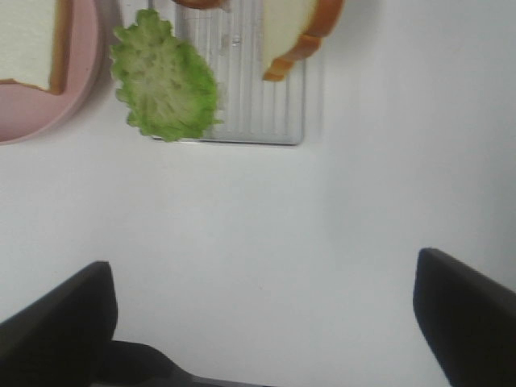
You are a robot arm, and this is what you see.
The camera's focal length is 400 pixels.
The gripper-frame move from the fingertips to the bread at [35, 26] is 19.5 cm to the left, 7.0 cm up and 29.4 cm forward.
The side offset from the fingertips to the pink plate at [29, 110] works out to 21.1 cm to the left.
Along the gripper's pointing direction, the pink plate at [29, 110] lies ahead of the fingertips by 28.6 cm.
